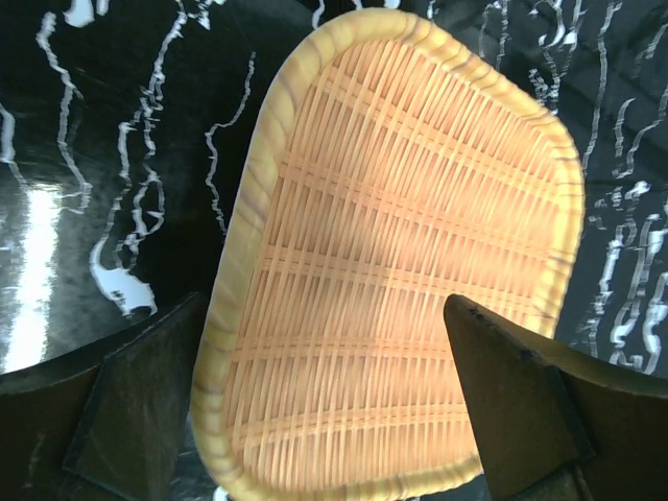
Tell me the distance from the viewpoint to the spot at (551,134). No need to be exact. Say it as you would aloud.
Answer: twenty-one centimetres
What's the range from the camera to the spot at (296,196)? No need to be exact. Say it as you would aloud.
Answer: sixteen centimetres
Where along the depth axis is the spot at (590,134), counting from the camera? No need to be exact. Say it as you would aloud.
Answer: twenty-seven centimetres
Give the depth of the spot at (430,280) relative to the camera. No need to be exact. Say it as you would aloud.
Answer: twenty-one centimetres
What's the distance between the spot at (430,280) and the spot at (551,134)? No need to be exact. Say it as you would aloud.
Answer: ten centimetres
